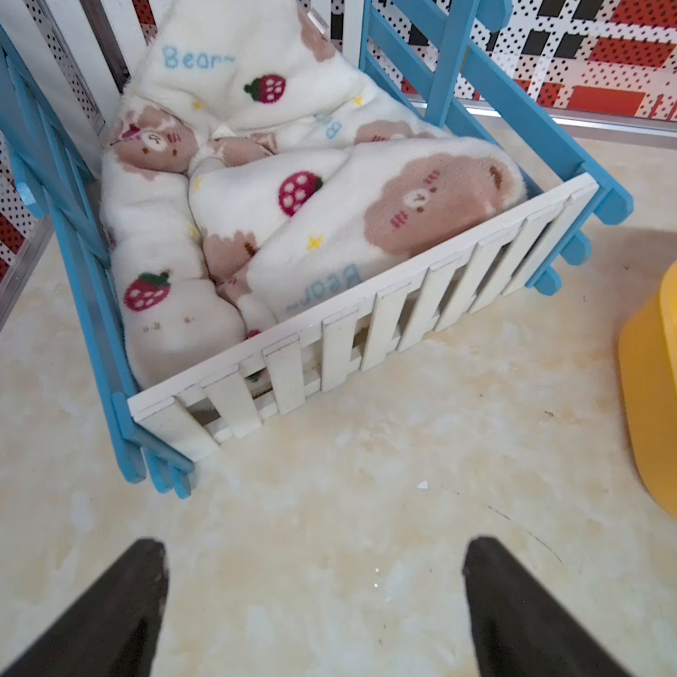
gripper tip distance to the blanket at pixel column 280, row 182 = 23 cm
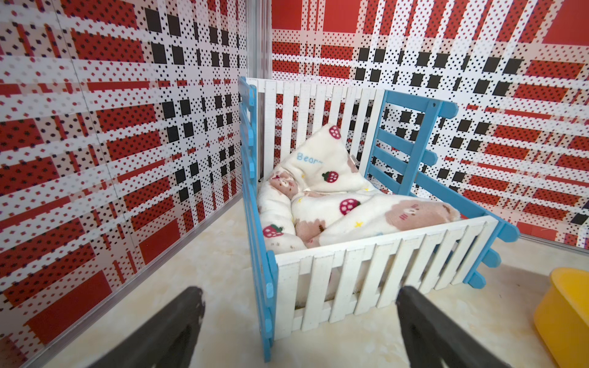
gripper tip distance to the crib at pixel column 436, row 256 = 22 cm
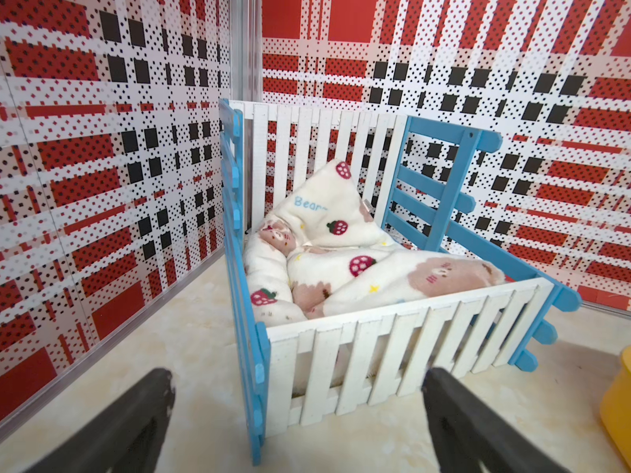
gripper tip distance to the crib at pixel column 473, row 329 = 22 cm
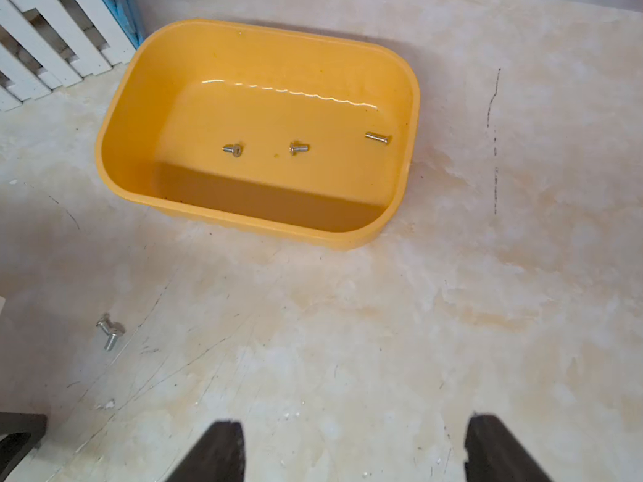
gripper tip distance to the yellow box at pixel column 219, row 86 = 38 cm
